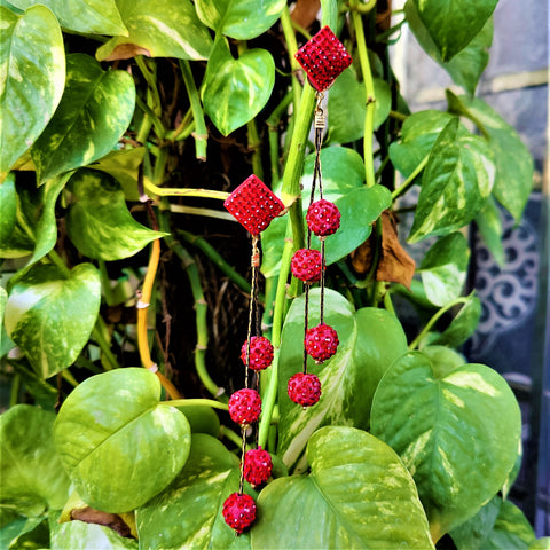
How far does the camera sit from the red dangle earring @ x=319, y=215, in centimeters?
Looks like 20.5 cm.

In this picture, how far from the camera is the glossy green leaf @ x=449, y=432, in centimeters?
The camera is 23.7 cm from the glossy green leaf @ x=449, y=432.

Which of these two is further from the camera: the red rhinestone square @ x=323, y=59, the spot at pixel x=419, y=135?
It's the spot at pixel x=419, y=135.

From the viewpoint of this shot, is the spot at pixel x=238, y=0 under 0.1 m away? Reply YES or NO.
NO

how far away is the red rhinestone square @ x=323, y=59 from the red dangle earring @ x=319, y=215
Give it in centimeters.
4.4 cm

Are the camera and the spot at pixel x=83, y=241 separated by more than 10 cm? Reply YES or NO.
YES

